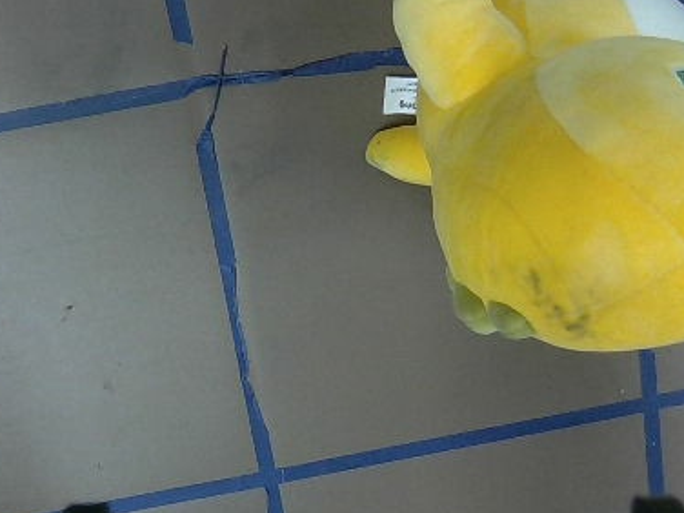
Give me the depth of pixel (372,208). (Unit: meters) 0.473
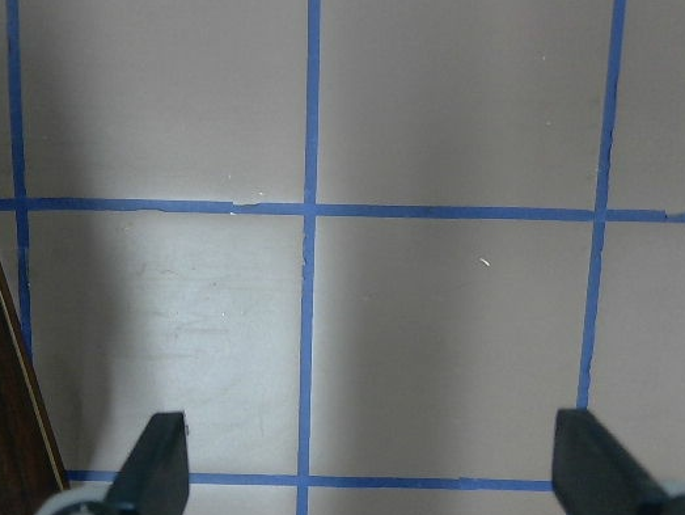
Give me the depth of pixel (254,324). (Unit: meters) 0.508
